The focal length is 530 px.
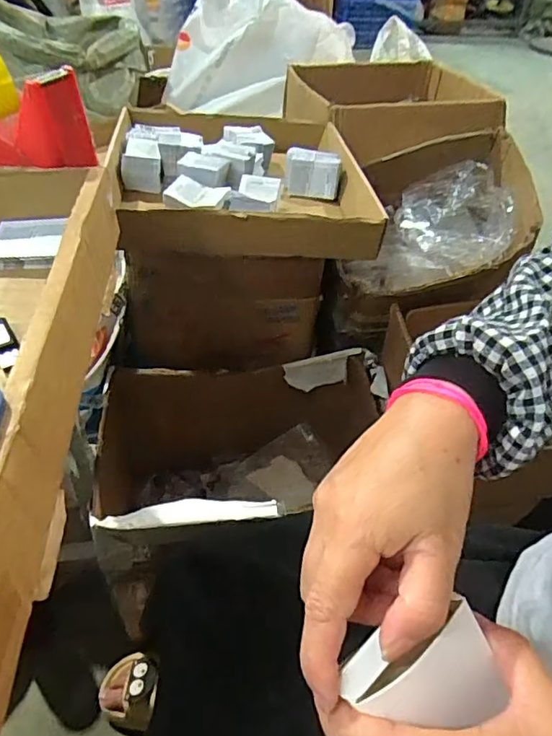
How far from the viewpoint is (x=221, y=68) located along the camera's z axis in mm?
1293

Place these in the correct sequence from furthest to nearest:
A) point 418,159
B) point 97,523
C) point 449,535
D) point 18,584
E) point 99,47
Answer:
point 99,47 → point 418,159 → point 97,523 → point 449,535 → point 18,584

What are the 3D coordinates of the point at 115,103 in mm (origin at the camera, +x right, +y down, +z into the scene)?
(-374, -617, 1221)

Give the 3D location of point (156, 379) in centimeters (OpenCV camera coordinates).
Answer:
(-18.7, 1.8, 82.8)

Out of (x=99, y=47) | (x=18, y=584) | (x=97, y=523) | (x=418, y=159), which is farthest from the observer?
(x=99, y=47)

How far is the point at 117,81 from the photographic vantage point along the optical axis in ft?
3.975

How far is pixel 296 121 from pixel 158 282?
403mm

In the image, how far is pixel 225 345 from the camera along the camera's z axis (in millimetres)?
895

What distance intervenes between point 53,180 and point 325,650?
352 millimetres

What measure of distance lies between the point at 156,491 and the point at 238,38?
107.0cm

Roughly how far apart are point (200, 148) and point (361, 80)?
57.9cm

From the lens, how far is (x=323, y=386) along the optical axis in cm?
90.9

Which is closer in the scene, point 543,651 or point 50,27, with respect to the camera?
point 543,651

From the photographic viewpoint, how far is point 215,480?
3.190 feet

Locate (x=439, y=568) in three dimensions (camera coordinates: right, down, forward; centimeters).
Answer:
(7.0, 8.7, 23.4)

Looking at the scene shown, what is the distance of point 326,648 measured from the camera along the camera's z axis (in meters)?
0.228

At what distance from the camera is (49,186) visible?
1.268 ft

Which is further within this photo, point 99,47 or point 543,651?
point 99,47

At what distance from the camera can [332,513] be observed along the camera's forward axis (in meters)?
0.250

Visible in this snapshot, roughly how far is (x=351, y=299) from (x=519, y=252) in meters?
0.246

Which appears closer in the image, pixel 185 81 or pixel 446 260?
pixel 446 260

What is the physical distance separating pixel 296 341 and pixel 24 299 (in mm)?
591

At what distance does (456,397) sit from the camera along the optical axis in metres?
0.269
